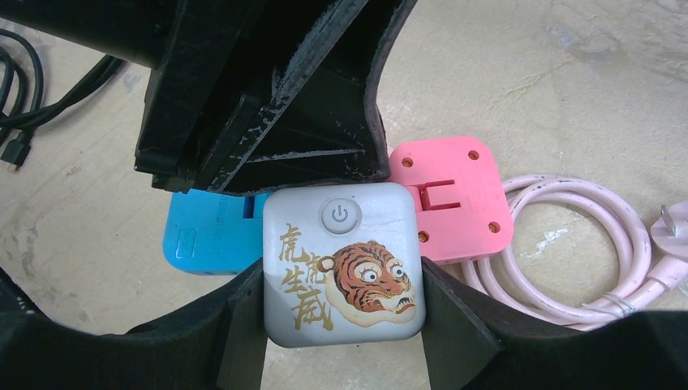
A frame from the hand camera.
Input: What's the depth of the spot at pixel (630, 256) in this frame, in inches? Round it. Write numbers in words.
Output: eight inches
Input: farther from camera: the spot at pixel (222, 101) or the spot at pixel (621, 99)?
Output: the spot at pixel (621, 99)
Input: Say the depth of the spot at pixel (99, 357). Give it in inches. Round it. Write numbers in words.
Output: two inches
